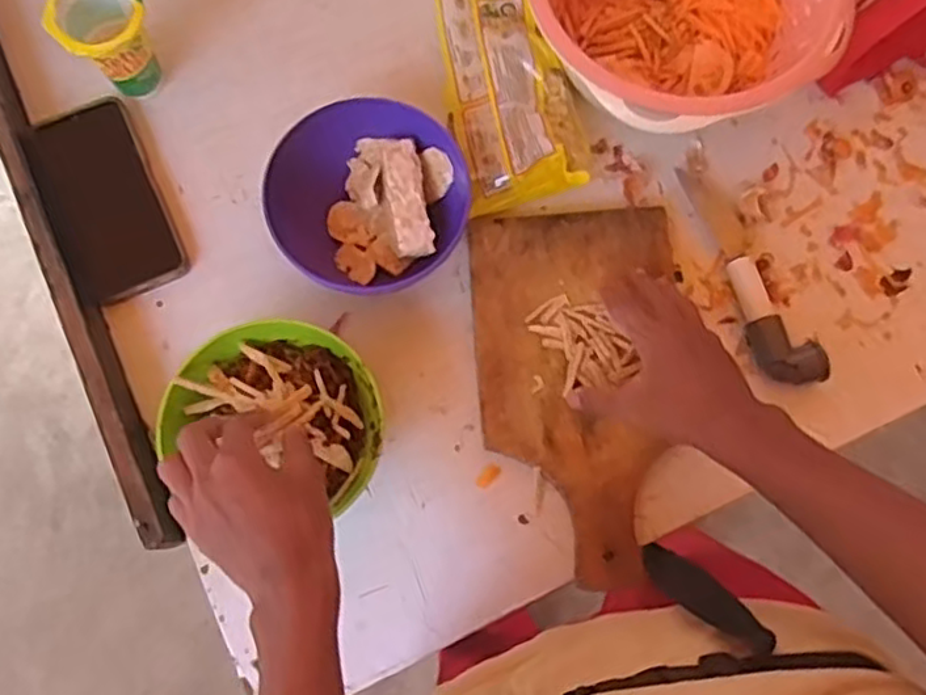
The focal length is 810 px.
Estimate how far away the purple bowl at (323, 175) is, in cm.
62.9
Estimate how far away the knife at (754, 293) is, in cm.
64.9
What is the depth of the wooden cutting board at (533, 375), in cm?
63.7
